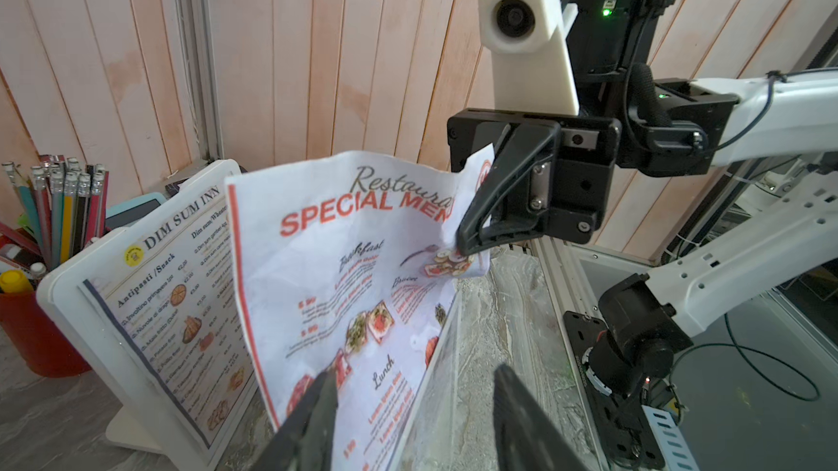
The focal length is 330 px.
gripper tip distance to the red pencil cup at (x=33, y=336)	0.395 m
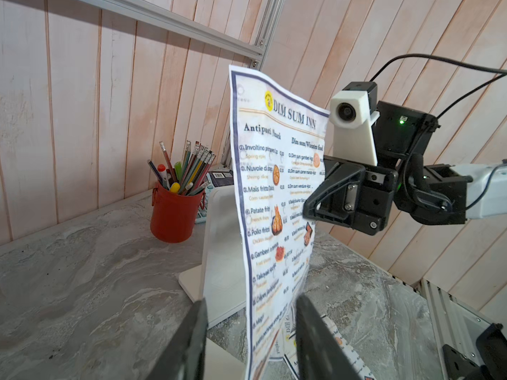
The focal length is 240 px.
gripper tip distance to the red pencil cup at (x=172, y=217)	0.404 m
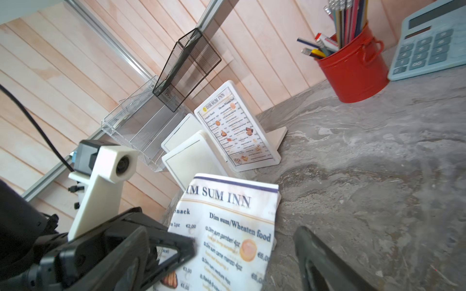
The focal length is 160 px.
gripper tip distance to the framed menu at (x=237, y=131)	0.330 m
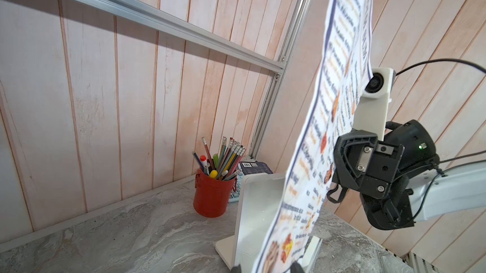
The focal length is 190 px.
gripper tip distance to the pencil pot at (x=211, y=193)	0.389 m
